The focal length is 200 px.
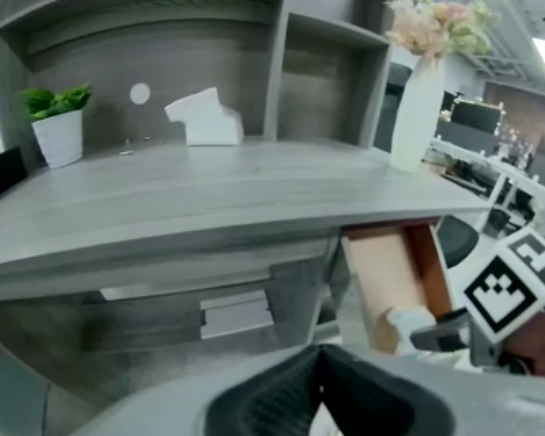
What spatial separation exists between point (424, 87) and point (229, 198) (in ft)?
1.16

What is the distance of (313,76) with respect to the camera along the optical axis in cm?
48.0

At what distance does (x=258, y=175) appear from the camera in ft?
0.78

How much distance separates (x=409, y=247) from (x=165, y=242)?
374mm

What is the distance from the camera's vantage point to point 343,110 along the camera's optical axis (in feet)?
1.76

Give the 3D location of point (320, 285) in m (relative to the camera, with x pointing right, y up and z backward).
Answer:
(0.070, -0.102, -0.289)

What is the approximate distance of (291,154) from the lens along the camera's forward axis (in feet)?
1.12

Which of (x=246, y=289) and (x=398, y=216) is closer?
(x=398, y=216)

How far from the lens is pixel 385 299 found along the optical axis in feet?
0.91

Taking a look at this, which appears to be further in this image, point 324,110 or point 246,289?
point 246,289

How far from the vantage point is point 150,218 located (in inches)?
5.99

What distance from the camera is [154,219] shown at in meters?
0.15

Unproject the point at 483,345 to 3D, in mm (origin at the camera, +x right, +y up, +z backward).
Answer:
(197, -120, -108)

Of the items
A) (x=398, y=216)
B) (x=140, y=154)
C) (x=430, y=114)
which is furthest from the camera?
(x=140, y=154)

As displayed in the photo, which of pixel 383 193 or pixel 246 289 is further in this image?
pixel 246 289

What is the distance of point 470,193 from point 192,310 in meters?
0.71

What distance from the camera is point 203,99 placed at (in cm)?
34.4

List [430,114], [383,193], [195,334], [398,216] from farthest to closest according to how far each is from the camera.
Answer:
[195,334] → [430,114] → [383,193] → [398,216]

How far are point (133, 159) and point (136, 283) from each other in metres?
0.21

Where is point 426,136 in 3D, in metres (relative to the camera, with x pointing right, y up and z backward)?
(0.260, 0.153, -0.289)

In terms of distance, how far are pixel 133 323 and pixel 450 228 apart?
3.966ft

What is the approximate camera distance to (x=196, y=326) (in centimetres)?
50.3

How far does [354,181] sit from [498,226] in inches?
97.16
